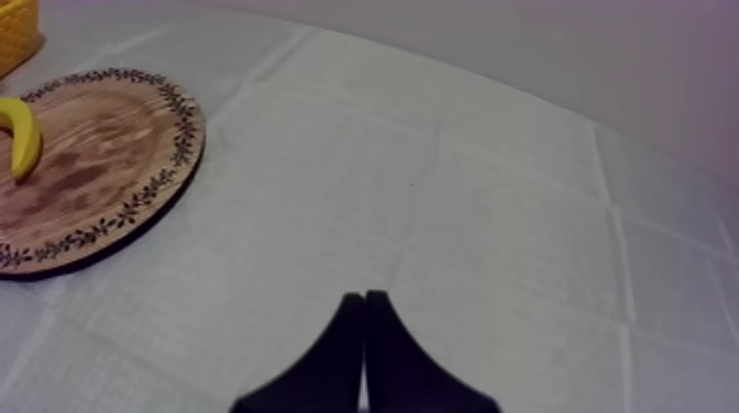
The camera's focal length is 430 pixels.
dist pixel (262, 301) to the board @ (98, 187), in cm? 18.2 cm
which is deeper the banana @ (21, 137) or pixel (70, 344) The banana @ (21, 137)
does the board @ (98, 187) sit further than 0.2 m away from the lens Yes
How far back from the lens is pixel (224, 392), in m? 0.232 m
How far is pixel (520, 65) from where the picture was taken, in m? 0.586 m
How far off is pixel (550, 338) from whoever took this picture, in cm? 31.4 cm
